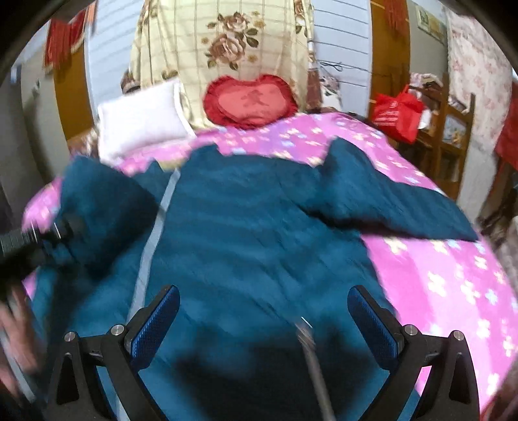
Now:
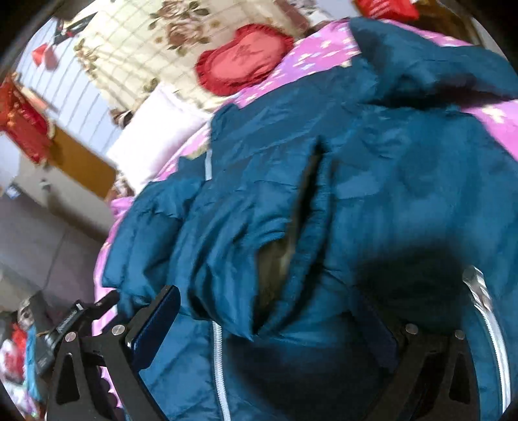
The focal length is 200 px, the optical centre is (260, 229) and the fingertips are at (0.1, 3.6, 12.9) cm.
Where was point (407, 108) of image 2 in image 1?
[320, 221]
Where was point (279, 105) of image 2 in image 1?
[245, 172]
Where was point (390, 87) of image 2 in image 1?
[315, 204]
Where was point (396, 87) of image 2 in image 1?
[319, 207]
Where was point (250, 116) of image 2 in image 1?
[221, 167]
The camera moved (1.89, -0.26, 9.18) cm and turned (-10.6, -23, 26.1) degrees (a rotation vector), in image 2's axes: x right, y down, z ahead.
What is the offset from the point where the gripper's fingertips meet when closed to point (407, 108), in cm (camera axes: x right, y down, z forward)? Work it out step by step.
Match in image 1: (320, 221)
Lens distortion: too large to triangulate
Depth ≈ 12.1 cm
Right of the camera ≈ 13.6 cm
Down from the camera ≈ -11.3 cm
From the fingertips = (right, down, depth) − fingertips = (13.6, -11.3, 12.1) − (0.1, 3.6, 12.9) = (13.5, -14.9, -0.8) cm
Between the fingers? no
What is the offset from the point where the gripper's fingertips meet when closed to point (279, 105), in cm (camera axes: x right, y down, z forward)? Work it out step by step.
Match in image 1: (245, 172)
Lens distortion: too large to triangulate
Depth ≈ 25.1 cm
Right of the camera ≈ 2.8 cm
Down from the camera ≈ -18.2 cm
From the fingertips = (right, down, depth) − fingertips = (2.8, -18.2, 25.1) − (0.1, 3.6, 12.9) = (2.7, -21.8, 12.2) cm
Between the fingers? no
